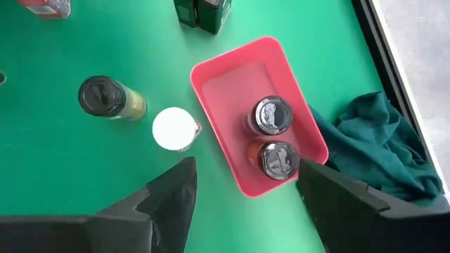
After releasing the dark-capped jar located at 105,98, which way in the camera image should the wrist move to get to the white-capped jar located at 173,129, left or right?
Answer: Right.
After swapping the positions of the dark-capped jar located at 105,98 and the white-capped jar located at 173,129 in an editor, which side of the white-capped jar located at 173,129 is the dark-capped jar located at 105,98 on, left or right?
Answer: Right.
